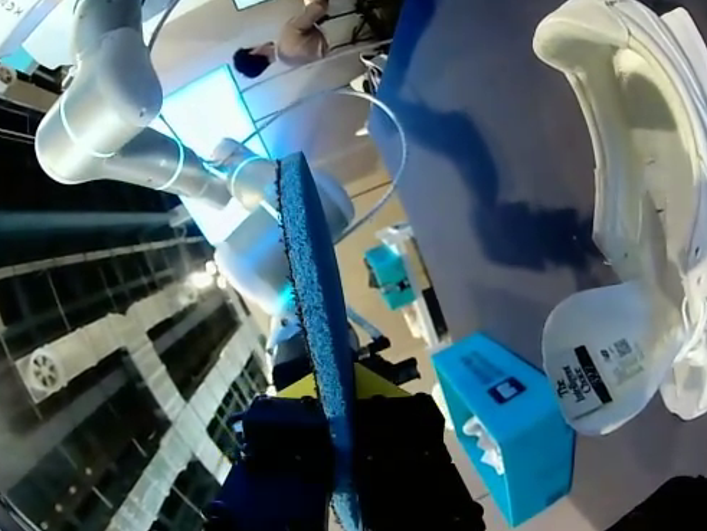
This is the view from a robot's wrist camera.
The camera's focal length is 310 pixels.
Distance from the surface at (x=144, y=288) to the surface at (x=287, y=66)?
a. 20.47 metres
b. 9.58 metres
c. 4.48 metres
c.
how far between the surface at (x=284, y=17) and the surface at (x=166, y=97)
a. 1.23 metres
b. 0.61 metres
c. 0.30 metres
a.
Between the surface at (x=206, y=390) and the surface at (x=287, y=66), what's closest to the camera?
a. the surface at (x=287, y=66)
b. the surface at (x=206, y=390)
a.
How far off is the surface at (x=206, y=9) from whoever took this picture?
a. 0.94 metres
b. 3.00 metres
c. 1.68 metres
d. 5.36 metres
c.
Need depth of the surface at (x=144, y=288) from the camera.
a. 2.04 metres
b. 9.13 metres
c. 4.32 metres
c.
